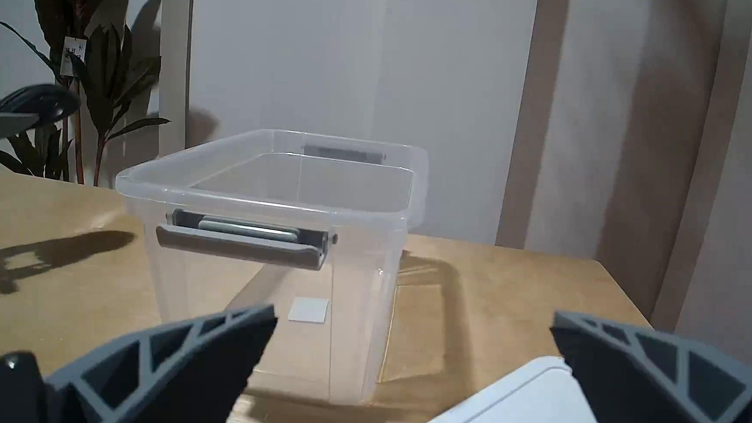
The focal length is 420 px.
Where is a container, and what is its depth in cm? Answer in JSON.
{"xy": [294, 223], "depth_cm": 23.8}
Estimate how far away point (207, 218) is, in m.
0.245
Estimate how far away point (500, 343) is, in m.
0.416
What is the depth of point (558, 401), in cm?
32.6
